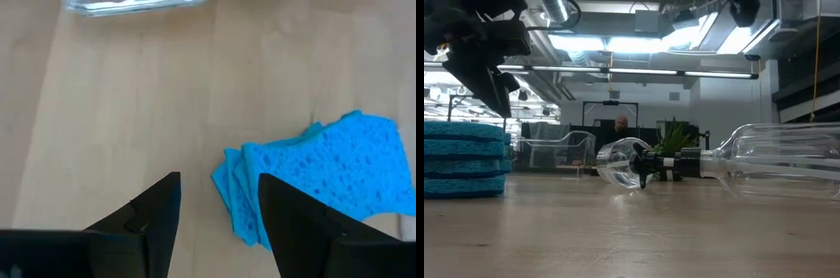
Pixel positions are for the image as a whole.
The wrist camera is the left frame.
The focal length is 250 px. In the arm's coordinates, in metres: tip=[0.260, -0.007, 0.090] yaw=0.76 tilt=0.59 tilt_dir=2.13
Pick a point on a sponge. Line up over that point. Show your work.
Sponge: at (322, 174)
Where the gripper would land: (188, 193)
Offset right in the image ≈ 0.068 m
Offset up in the image ≈ 0.007 m
Image right, in the arm's axes = (cos(yaw), sin(yaw)) = (cos(0.76), sin(0.76)) = (0.725, 0.689)
Image up, in the arm's axes = (-sin(yaw), cos(yaw)) = (-0.689, 0.725)
Move = offset right · image right + offset up · image up = 0.068 · (0.725, 0.689) + 0.007 · (-0.689, 0.725) = (0.044, 0.052) m
Goal = tip + move = (0.260, -0.007) + (0.044, 0.052) = (0.304, 0.045) m
Distance to move = √(0.044² + 0.052²) = 0.068 m
Lined up already (within 0.02 m)? 0.068 ≥ 0.02, so no
